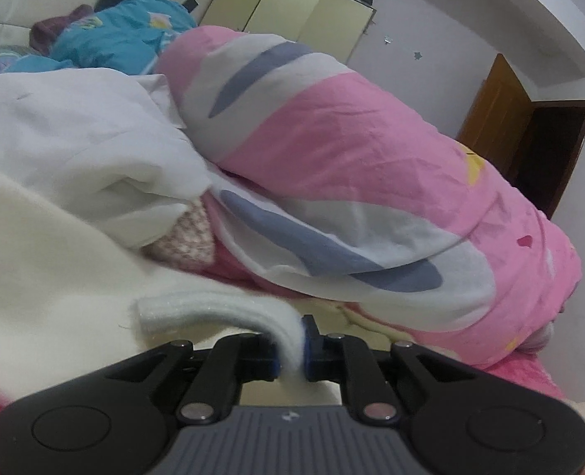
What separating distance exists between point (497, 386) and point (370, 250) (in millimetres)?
242

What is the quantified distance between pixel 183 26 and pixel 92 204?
0.878 metres

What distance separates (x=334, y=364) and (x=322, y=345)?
0.011 meters

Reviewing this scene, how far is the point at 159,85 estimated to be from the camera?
0.333m

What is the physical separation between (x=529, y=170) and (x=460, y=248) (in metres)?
2.431

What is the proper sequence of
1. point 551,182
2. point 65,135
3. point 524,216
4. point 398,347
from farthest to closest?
point 551,182 → point 524,216 → point 65,135 → point 398,347

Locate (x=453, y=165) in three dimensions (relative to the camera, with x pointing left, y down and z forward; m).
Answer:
(-0.204, -0.093, 0.349)

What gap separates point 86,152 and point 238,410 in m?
0.195

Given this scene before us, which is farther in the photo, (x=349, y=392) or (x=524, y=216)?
(x=524, y=216)

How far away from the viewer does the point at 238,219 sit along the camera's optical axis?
32.2 centimetres

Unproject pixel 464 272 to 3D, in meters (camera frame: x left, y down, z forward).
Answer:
(-0.195, 0.039, 0.312)

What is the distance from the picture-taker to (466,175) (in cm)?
36.4

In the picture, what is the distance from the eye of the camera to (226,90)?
1.056 ft

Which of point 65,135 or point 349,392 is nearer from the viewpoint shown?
point 349,392

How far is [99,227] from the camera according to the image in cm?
20.0

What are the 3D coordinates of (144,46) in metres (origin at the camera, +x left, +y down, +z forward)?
(0.326, -0.429, 0.535)

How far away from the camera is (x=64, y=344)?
0.154 m

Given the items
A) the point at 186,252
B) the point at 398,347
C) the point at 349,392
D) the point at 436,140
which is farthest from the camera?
the point at 436,140

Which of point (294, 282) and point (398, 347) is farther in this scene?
point (294, 282)

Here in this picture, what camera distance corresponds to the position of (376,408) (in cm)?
6.1

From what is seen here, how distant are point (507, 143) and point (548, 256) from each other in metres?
2.092

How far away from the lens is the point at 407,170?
11.71 inches

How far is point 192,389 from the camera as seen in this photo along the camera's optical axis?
6.9cm
